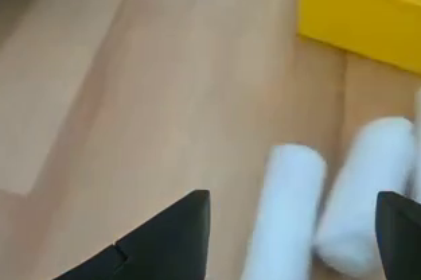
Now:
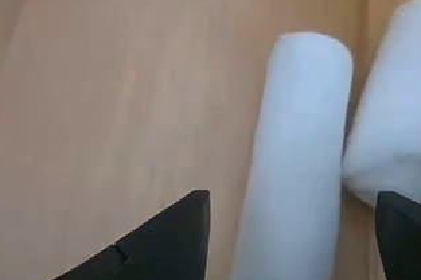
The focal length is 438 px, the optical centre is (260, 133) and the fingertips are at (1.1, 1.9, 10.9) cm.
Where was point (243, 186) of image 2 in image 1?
[245, 249]
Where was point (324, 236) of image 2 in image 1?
out of view
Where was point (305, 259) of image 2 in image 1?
out of view
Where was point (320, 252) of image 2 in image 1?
out of view
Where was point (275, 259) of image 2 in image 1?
out of view
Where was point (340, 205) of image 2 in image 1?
[311, 265]
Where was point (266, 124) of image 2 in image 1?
[263, 207]
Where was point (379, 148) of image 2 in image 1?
[339, 227]
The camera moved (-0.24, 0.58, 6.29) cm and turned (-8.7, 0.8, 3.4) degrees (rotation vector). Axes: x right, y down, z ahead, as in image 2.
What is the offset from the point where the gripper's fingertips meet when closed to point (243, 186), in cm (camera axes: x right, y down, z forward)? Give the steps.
In image 1: (245, 249)
Lens distortion: small
Without the rotation = (245, 249) rotated by (8.7, -0.8, -3.4) degrees = (244, 181)
Disparity in y = 181 − 186 = -5 px, too small to triangulate
Estimated depth ≈ 13.8 cm
Right of the camera = (x − centre x) × depth ÷ focal length = (243 − 260) × 13.8 ÷ 438 = -0.5 cm
Down from the camera = (y − centre y) × depth ÷ focal length = (186 − 133) × 13.8 ÷ 438 = 1.7 cm
From the fingertips = (right, down, depth) − fingertips = (-0.5, 1.7, 13.8) − (1.1, 1.9, 10.9) = (-1.6, -0.2, 2.9) cm
If I closed now, would that point be between the fingertips? no
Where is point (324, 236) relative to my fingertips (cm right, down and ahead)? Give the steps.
In image 1: out of view, so can't triangulate
Estimated depth ≈ 11.8 cm
Right of the camera = (x − centre x) × depth ÷ focal length = (324 − 260) × 11.8 ÷ 438 = 1.7 cm
Down from the camera = (y − centre y) × depth ÷ focal length = (236 − 133) × 11.8 ÷ 438 = 2.8 cm
From the fingertips = (right, down, depth) − fingertips = (1.7, 2.8, 11.8) − (1.1, 1.9, 10.9) = (0.6, 0.9, 0.9) cm
If I closed now, would that point be between the fingertips? maybe
